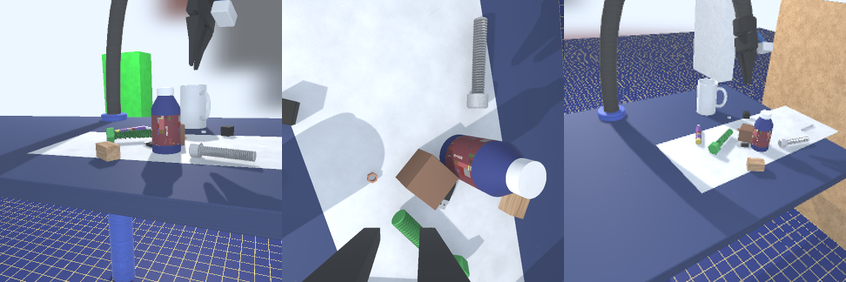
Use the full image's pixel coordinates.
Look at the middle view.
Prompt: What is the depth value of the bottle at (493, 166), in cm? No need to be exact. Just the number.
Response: 18

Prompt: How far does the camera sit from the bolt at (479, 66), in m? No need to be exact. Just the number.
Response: 0.25

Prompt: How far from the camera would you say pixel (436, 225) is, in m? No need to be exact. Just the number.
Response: 0.27

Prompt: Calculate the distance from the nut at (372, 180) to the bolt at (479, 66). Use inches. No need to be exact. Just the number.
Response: 7

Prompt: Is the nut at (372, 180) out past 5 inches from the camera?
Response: yep

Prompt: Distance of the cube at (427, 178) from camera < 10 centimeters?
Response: nope

